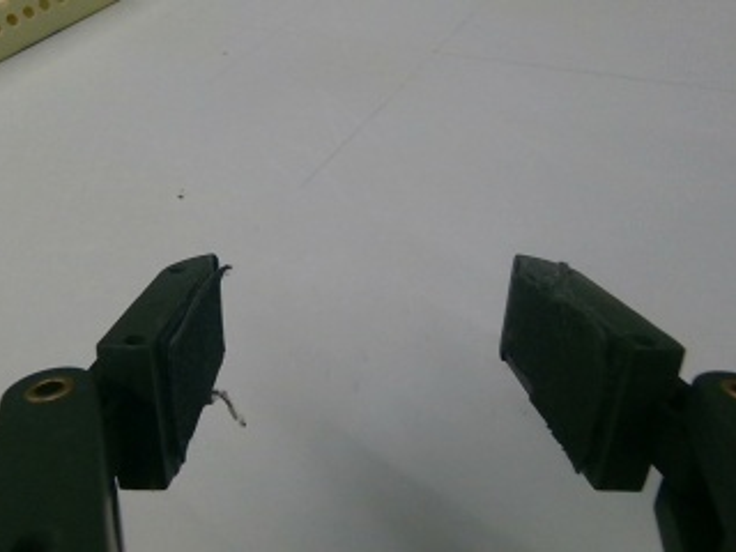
Q: Along the viewing direction, how far away is pixel (302, 118)?
(A) 27.4 cm
(B) 18.6 cm
A: A
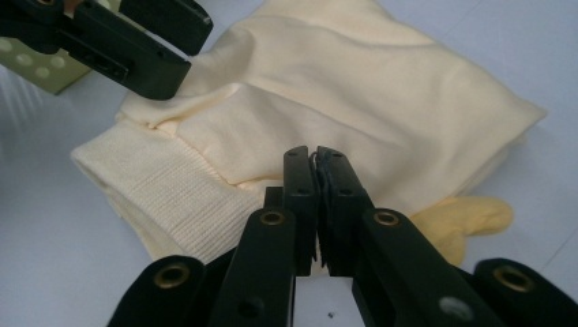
Q: Along the viewing direction, how far away is pixel (77, 236)?
(A) 19.9 cm
(B) 9.3 cm
A: A
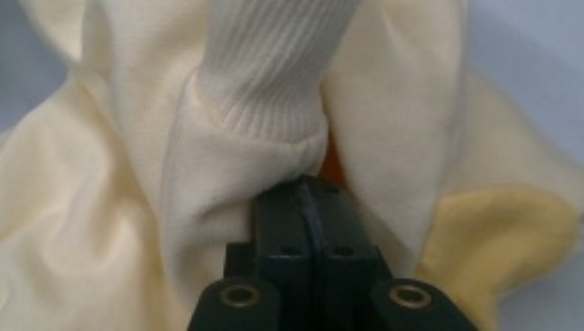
Q: Along the viewing direction, how far away is pixel (411, 19)?
(A) 6.9 cm
(B) 11.2 cm
(C) 4.2 cm
A: B
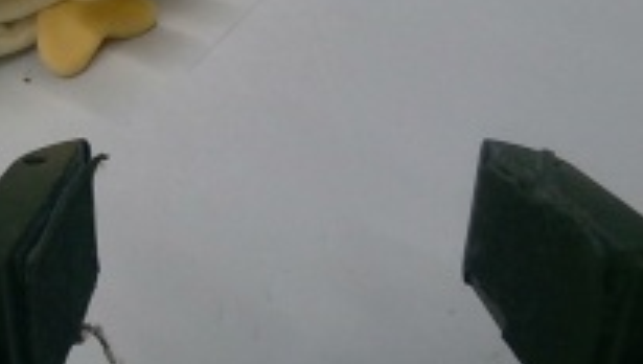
Q: Along the viewing direction, how far away is pixel (10, 337)?
(A) 4.8 cm
(B) 6.8 cm
(C) 9.8 cm
A: B
